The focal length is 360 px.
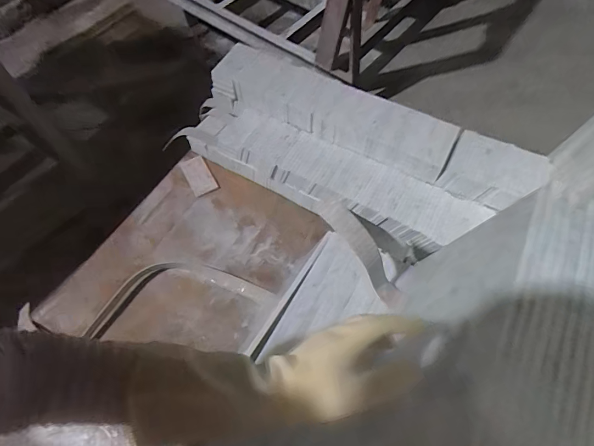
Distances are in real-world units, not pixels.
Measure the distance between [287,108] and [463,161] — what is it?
0.49 m

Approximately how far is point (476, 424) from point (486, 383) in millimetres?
36

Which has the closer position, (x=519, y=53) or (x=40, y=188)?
(x=40, y=188)

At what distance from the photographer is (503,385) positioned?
12.01 inches

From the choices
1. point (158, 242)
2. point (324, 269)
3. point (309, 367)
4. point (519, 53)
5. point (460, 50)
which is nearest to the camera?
point (309, 367)

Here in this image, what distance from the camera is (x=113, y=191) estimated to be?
131.1cm

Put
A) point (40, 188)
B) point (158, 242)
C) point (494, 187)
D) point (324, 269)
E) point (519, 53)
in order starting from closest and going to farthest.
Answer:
point (324, 269) < point (494, 187) < point (158, 242) < point (40, 188) < point (519, 53)

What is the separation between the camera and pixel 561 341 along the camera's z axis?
1.056ft

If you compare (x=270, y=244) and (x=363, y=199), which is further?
(x=270, y=244)

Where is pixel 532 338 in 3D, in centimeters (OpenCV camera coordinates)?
(21.3, 10.5, 32.2)

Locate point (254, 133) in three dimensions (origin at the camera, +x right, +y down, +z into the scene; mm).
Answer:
(-125, -261, 1043)

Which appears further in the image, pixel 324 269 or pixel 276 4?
pixel 276 4

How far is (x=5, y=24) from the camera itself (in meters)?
1.60

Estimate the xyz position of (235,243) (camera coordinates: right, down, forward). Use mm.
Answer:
(-178, 58, 1028)

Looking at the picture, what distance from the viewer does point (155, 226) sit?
41.13 inches

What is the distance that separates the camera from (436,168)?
894 mm

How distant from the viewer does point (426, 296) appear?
542 mm

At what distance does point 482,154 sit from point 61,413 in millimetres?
945

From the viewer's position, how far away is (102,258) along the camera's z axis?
3.319 feet

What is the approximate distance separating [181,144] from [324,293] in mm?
742

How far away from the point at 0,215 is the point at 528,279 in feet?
5.75

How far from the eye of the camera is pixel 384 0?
1566 millimetres

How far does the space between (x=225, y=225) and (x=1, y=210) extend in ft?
3.32
